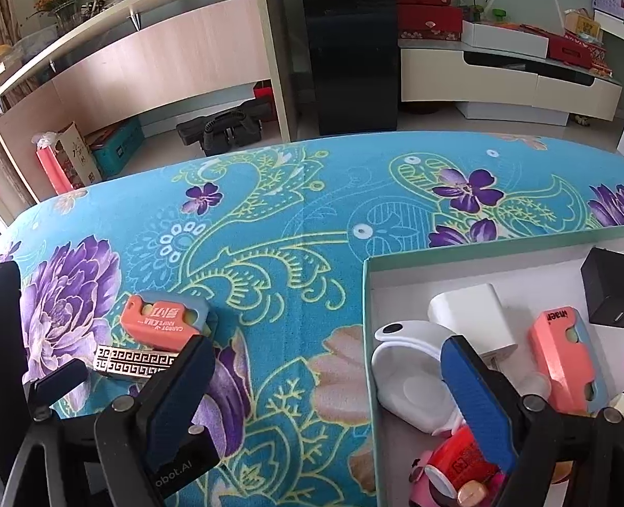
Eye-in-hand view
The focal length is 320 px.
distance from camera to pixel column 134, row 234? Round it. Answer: ~28 centimetres
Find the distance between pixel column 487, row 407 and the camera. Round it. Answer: ~7 centimetres
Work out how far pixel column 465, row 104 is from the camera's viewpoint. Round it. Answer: ~116 centimetres
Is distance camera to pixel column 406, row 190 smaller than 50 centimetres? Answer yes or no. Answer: yes
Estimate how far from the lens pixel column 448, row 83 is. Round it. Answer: ~103 centimetres
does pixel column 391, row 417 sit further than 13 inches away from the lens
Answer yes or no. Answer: no
